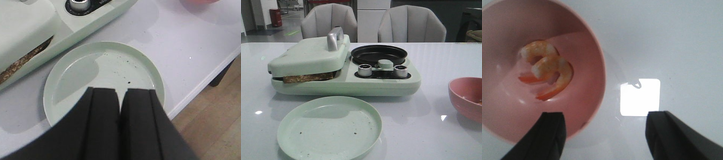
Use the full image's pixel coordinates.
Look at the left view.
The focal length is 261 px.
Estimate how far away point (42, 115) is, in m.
0.40
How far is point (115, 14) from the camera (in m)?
0.47
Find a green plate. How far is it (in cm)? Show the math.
Position in the image: (106, 65)
Endpoints: (43, 90), (155, 66)
Size in the image = √((155 − 43)² + (90 − 66)²) = 115 px
True size ≈ 18.1 cm
Depth = focal length × true size ÷ size in the image = 261 × 18.1 ÷ 115 = 41.1 cm
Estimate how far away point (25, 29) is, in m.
0.35
